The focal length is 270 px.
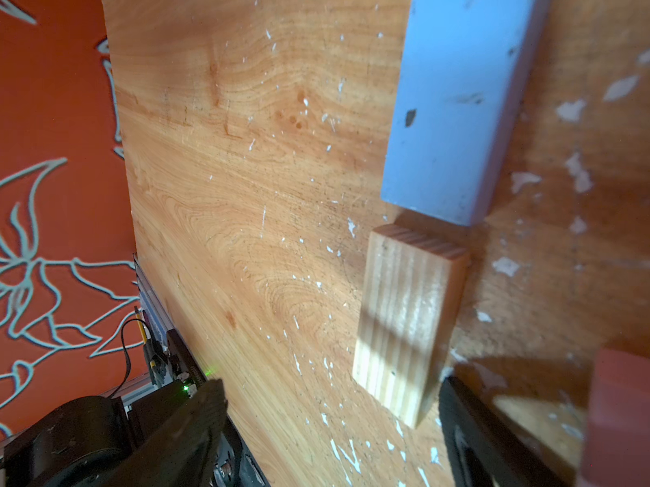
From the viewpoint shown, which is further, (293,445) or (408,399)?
(293,445)

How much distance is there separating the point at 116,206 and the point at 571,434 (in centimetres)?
60.6

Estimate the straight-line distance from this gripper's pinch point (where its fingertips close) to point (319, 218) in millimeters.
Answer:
71

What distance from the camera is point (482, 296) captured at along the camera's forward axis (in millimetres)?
85

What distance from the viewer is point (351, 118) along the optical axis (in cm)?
10.8

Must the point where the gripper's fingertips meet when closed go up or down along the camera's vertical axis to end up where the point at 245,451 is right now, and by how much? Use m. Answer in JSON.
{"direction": "down", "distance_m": 0.139}

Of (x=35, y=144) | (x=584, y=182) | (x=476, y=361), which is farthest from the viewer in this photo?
(x=35, y=144)

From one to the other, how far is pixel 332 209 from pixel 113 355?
0.668 metres

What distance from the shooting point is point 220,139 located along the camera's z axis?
0.626ft

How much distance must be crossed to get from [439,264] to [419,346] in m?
0.027

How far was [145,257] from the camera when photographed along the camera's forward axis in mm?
445

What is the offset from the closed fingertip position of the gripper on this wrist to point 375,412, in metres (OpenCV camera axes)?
(0.020, 0.025, 0.032)

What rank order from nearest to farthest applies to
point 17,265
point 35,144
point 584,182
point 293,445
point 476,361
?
point 584,182 → point 476,361 → point 293,445 → point 35,144 → point 17,265

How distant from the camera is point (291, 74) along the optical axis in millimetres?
128

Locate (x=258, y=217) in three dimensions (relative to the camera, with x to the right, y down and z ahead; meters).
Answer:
(-0.042, -0.016, 0.174)

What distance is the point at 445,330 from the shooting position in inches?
3.43

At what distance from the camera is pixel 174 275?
0.336m

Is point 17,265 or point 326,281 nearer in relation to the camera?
point 326,281

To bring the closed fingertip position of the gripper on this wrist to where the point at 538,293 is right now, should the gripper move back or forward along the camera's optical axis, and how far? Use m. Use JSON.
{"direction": "back", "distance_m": 0.022}

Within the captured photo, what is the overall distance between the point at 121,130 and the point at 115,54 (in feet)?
0.301

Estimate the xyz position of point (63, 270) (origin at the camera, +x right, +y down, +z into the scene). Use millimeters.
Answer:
(-434, 41, 471)

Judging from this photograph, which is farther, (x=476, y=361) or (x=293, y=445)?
(x=293, y=445)

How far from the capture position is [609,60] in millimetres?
57

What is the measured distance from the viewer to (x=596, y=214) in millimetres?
63

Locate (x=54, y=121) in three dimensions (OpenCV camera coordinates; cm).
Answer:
(-38.7, -16.3, 40.1)

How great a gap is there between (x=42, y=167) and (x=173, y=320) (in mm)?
287

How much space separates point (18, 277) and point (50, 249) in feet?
0.175
